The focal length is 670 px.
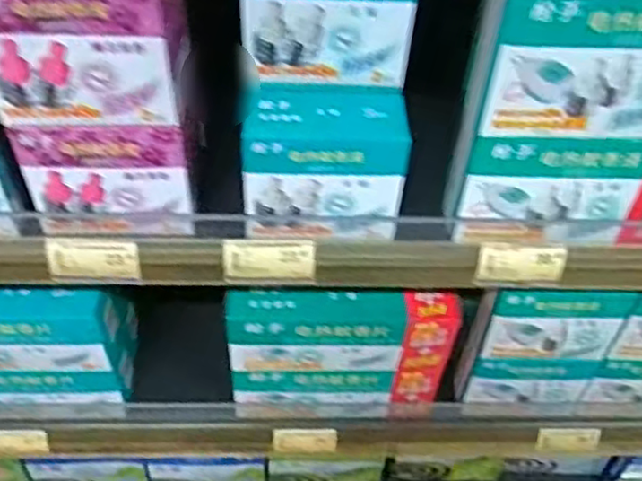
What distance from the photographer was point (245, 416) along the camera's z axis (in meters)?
0.71

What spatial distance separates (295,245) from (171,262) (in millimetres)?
100

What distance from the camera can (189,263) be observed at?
1.728ft

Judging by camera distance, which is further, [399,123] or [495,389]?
[495,389]

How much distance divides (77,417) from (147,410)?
7.1 cm

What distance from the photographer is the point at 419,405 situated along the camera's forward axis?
0.71m

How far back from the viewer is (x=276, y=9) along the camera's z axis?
17.07 inches

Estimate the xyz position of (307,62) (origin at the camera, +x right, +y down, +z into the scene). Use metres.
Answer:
(-0.009, -0.123, 0.464)

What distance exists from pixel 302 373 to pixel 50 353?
9.35 inches

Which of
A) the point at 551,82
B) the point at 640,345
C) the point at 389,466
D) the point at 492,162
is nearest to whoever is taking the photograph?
the point at 551,82

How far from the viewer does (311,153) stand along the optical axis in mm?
454

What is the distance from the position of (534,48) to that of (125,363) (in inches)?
19.72

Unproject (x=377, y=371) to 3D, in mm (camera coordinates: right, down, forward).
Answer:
(57, 131, 669)

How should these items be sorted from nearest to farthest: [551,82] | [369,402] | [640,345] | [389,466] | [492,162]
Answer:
[551,82] → [492,162] → [640,345] → [369,402] → [389,466]

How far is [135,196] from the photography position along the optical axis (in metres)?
0.48

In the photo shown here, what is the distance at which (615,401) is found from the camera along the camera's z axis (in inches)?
28.39

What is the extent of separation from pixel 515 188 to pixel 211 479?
0.56 m

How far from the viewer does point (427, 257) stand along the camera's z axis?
1.716ft

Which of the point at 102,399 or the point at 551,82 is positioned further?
the point at 102,399

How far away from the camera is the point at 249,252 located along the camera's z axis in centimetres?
50.8

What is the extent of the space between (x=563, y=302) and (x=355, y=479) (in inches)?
16.18

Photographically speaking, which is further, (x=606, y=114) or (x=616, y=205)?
(x=616, y=205)

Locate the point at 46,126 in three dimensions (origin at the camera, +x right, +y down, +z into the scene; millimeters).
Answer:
(-178, -74, 435)
